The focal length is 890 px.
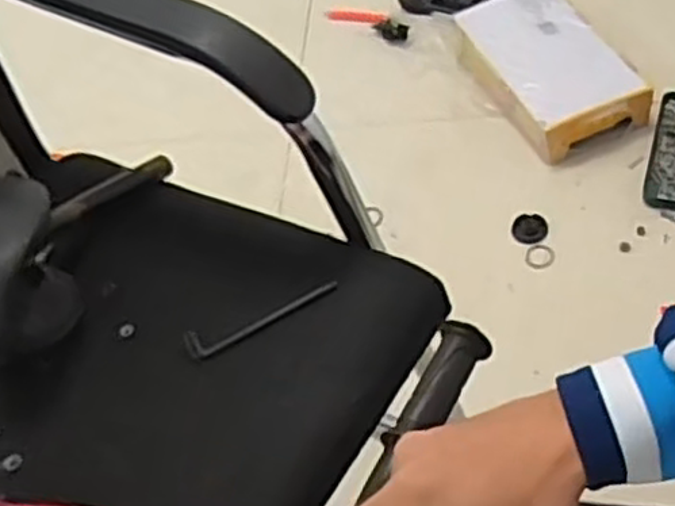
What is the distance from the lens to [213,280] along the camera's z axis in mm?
788

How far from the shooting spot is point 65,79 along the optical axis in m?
1.77

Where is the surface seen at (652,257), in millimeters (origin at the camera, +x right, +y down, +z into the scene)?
(461, 8, 1258)

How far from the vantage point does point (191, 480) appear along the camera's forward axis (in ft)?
2.29

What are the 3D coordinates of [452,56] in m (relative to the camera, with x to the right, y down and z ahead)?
(0.210, -0.360, 1.621)

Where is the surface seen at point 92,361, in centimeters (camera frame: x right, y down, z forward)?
(-18.6, 8.5, 76.7)

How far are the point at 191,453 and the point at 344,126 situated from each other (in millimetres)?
915

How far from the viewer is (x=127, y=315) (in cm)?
77.9

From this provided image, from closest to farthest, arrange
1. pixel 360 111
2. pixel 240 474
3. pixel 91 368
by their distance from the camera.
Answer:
pixel 240 474 < pixel 91 368 < pixel 360 111

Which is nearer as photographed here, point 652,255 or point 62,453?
point 62,453

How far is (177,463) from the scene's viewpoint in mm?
708

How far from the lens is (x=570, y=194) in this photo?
1.36 metres

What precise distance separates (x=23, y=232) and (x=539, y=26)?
1021mm

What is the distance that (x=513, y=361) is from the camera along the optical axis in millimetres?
1215

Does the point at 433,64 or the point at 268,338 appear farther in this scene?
the point at 433,64

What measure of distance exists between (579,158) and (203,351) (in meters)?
0.83

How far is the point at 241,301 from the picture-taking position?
30.28 inches

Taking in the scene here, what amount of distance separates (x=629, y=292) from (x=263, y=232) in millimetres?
639

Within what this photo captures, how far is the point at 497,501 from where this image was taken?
0.39 metres

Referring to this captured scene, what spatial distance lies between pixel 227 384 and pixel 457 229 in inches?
27.59

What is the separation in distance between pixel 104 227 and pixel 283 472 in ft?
0.95

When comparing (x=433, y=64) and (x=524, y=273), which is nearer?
(x=524, y=273)

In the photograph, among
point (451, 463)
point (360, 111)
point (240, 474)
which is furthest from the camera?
point (360, 111)
